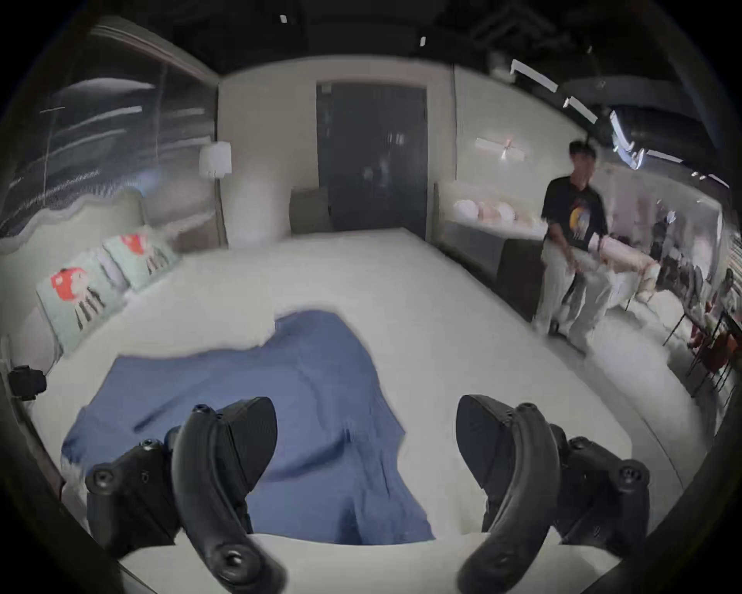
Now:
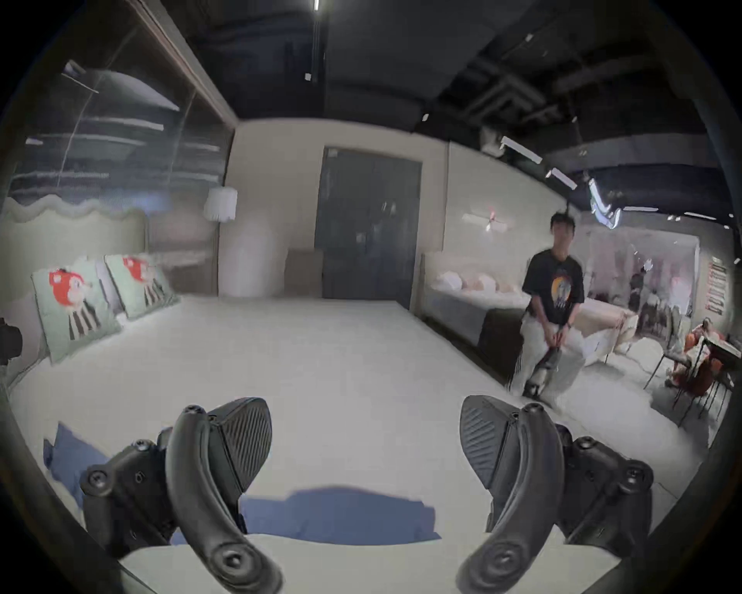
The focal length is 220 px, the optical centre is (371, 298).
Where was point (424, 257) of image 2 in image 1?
[437, 186]
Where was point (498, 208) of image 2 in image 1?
[513, 134]
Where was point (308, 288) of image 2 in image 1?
[316, 225]
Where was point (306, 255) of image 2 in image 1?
[310, 194]
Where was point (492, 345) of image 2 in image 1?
[511, 275]
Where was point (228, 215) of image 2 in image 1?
[225, 170]
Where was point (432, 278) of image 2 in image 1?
[447, 207]
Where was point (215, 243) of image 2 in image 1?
[216, 199]
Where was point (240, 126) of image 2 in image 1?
[223, 82]
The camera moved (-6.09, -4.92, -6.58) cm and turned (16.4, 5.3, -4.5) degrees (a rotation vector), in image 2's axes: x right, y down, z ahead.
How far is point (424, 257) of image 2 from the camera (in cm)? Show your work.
Match in image 1: (437, 186)
Lens distortion: too large to triangulate
Estimated depth ≈ 304.3 cm
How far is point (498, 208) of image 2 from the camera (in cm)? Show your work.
Match in image 1: (513, 134)
Lens distortion: too large to triangulate
Estimated depth ≈ 325.4 cm
